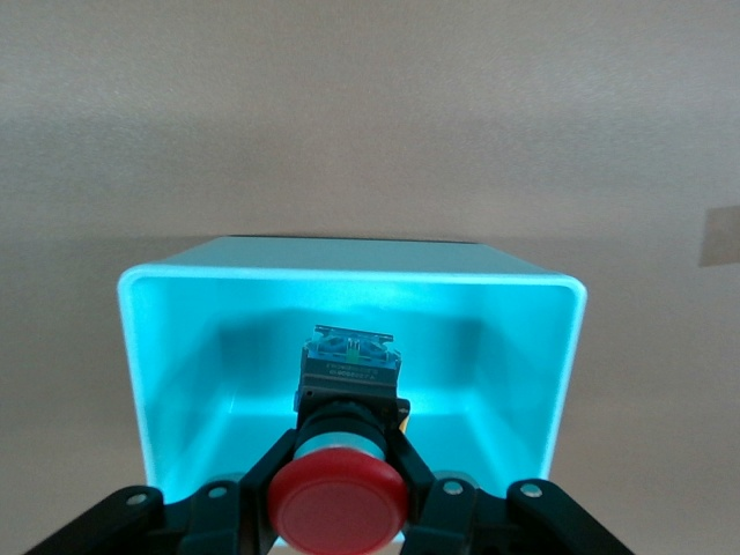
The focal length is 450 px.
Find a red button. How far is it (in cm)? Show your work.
Location: (338, 502)
Endpoints: (268, 501), (407, 501)
Span in pixels = 407 - 268 = 139 px
Actual span ≈ 3.5 cm
Depth = focal length * actual span / span in pixels = 450 * 3.5 / 139 = 11.3 cm
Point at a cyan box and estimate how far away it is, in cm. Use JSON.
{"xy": [222, 315], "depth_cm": 21.9}
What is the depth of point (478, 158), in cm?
20.4
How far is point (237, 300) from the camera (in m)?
0.217
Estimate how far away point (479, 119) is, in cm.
19.9
